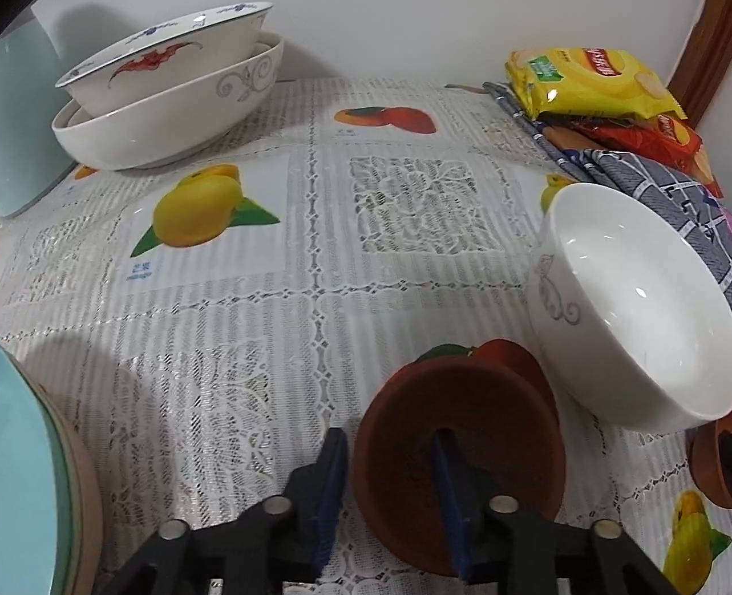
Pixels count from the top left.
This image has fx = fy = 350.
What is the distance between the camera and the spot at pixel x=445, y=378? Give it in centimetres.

11.2 centimetres

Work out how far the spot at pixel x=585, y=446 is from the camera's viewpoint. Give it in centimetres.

12.3 centimetres

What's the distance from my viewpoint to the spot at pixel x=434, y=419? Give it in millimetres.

112 millimetres

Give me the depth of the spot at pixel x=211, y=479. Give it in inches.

4.3 inches

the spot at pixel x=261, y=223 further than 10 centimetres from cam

yes

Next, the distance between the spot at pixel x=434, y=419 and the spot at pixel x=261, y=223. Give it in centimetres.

13.3 centimetres

